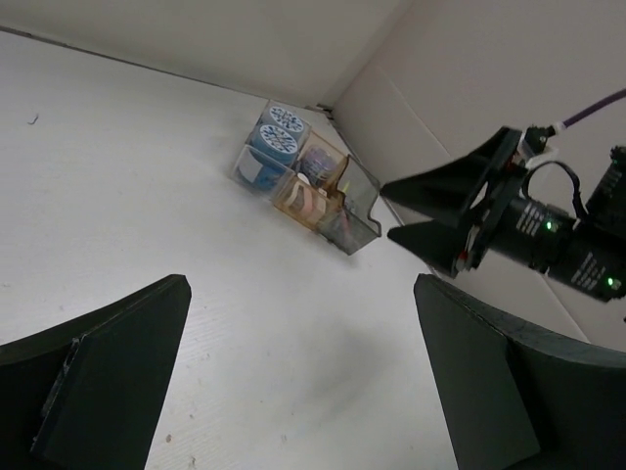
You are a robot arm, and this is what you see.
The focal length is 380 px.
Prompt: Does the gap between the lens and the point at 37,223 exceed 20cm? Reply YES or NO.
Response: YES

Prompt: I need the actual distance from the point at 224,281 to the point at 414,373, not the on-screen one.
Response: About 29.5cm

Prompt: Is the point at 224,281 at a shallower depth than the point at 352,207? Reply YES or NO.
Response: YES

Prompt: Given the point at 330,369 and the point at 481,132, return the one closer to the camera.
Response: The point at 330,369

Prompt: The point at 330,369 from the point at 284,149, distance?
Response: About 28.8cm

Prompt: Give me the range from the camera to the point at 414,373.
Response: About 52.9cm

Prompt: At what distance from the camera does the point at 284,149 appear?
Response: About 51.7cm

